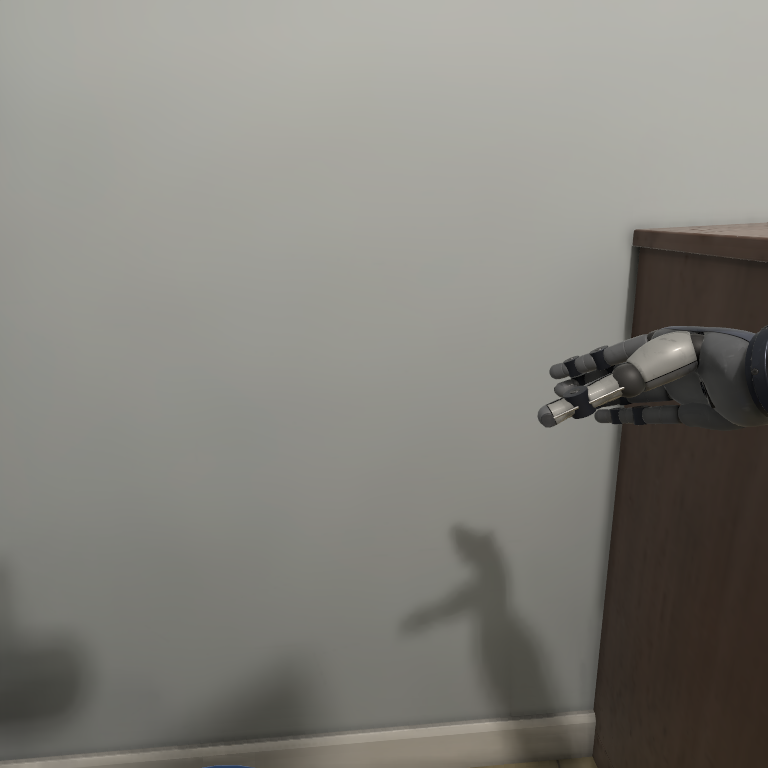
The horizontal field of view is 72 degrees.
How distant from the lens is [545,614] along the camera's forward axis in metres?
0.899

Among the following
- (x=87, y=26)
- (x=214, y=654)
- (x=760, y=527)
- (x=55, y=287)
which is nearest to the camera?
(x=760, y=527)

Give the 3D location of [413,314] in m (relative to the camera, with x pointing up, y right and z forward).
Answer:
(0.096, 0.041, 0.727)

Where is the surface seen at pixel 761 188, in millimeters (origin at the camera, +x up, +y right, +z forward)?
(259, 500, 700)

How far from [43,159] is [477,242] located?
1.797 ft

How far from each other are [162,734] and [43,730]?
20.1 cm

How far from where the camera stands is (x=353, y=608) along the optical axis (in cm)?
87.3

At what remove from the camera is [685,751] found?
0.681 metres

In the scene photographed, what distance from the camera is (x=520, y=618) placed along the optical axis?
899mm

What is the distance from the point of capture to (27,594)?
2.725 ft

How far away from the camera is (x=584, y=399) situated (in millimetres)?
351

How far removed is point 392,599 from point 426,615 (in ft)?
0.221

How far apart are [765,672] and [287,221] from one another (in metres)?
0.726

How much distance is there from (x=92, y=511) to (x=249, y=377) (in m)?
0.323

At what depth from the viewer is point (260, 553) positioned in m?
0.831

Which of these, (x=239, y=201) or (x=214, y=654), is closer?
(x=239, y=201)

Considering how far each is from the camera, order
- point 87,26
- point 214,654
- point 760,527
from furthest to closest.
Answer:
point 214,654, point 87,26, point 760,527

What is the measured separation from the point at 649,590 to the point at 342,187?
27.29 inches

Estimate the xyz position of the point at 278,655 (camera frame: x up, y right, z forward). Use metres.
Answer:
(-0.459, -0.178, 0.895)

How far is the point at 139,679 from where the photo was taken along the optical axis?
894mm

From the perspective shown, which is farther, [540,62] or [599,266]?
[599,266]

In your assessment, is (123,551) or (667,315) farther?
(123,551)

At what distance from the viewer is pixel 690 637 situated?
65.4 centimetres
